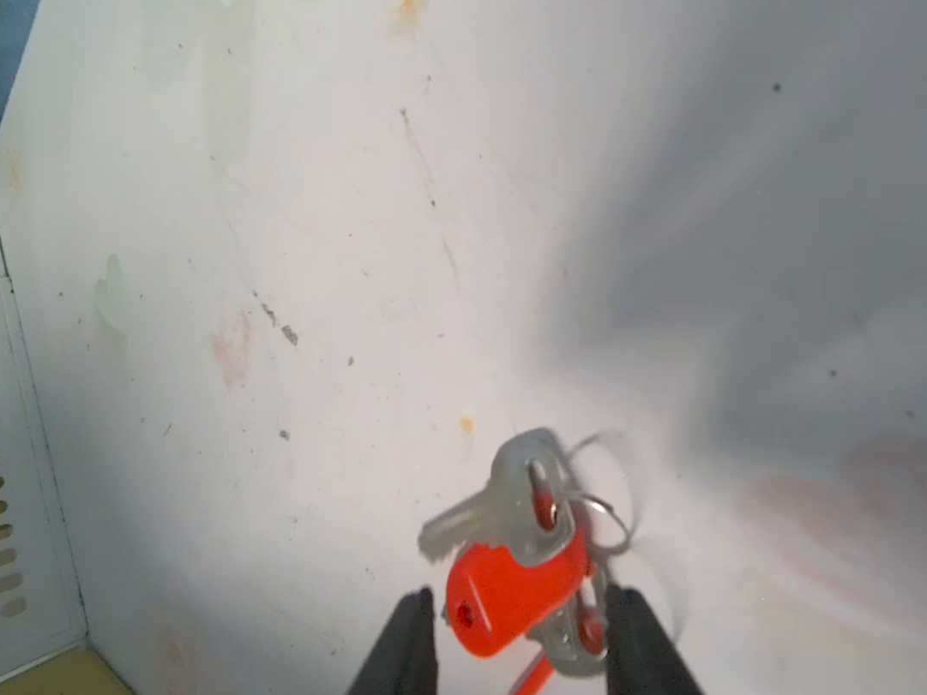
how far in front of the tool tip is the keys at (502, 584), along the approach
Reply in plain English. The axial distance from the jaws to the keys at (502, 584) is 0.032 metres.
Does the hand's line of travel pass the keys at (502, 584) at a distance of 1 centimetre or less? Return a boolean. false
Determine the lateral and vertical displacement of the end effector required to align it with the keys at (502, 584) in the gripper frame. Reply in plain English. The alignment correction needed for the keys at (502, 584) in the gripper's frame is 0.002 metres to the left and 0.034 metres down.
